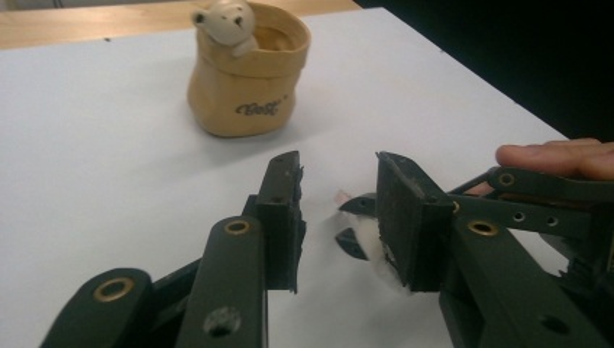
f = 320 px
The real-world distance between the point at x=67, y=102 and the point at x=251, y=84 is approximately 14.2 cm.
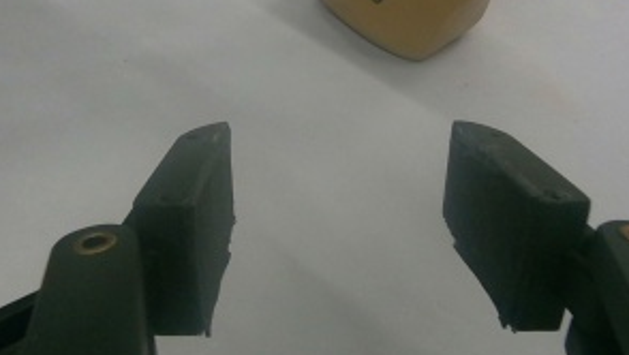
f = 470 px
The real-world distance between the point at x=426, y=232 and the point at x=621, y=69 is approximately 15.6 cm.
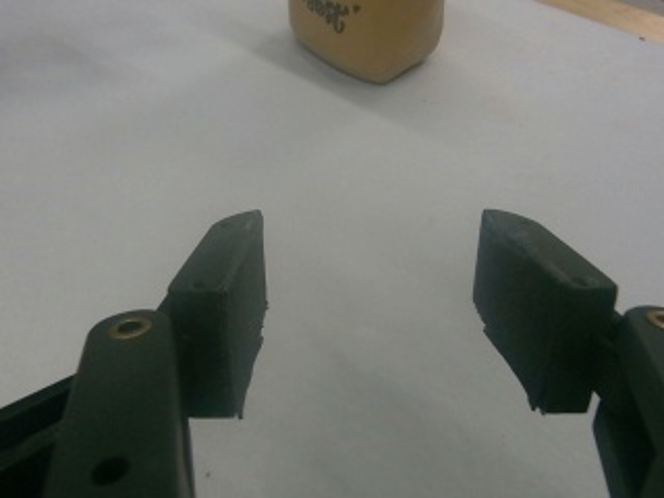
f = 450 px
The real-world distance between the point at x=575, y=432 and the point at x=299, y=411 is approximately 8.6 cm.
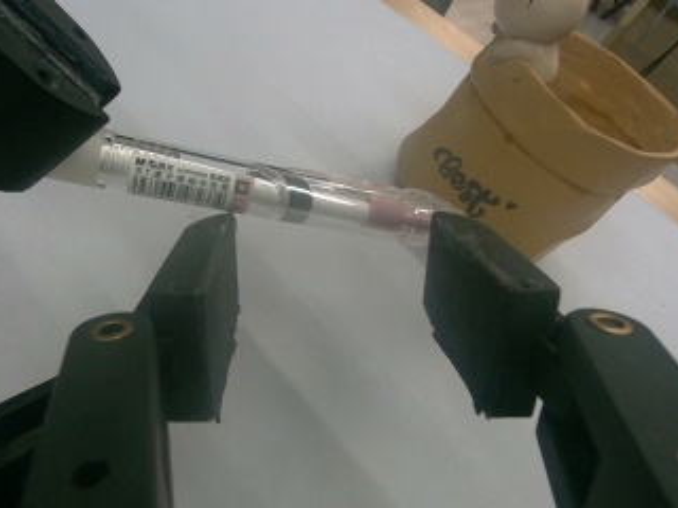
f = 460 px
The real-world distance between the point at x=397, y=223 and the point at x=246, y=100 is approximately 15.1 cm.
